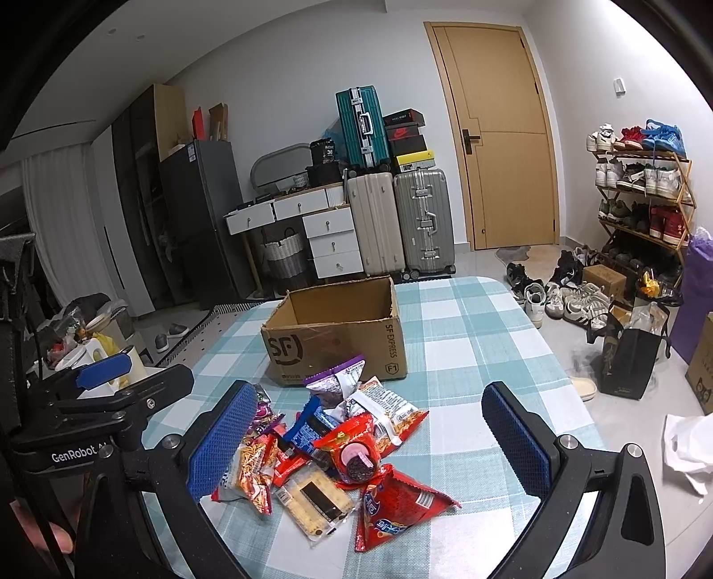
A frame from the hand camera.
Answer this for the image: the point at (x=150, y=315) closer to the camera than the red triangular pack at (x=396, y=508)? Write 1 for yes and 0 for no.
0
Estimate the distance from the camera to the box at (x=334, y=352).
0.40m
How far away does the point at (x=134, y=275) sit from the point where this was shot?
2.44m
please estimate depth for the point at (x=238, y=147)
2.19m
